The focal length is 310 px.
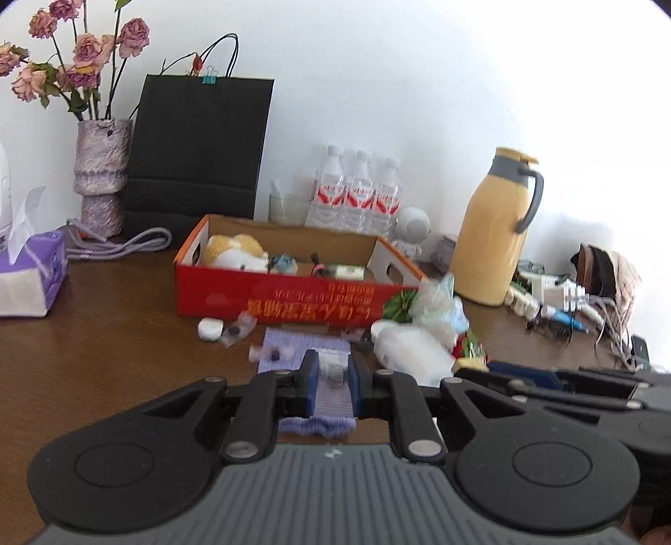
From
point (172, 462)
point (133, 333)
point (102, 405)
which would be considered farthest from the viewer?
point (133, 333)

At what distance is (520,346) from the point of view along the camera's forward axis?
44.9 cm

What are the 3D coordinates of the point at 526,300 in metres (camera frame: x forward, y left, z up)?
(0.572, -0.404, -0.041)

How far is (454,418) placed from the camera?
77 millimetres

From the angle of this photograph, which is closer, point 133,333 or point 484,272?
point 133,333

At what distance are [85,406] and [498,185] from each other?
68.9cm

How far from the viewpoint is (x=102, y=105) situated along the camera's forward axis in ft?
1.317

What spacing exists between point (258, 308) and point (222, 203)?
25.7 cm

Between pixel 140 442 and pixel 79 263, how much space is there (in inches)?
20.31

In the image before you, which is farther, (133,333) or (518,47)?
(518,47)

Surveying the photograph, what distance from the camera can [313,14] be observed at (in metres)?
0.481

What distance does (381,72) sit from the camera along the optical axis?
56.4cm

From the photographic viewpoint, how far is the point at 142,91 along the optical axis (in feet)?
1.338

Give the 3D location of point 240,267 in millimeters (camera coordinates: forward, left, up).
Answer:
(408, 125, 18)

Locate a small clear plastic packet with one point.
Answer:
(331, 370)

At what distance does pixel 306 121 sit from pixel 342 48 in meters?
0.187

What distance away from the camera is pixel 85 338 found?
0.261 meters

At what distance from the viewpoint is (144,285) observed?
0.390m
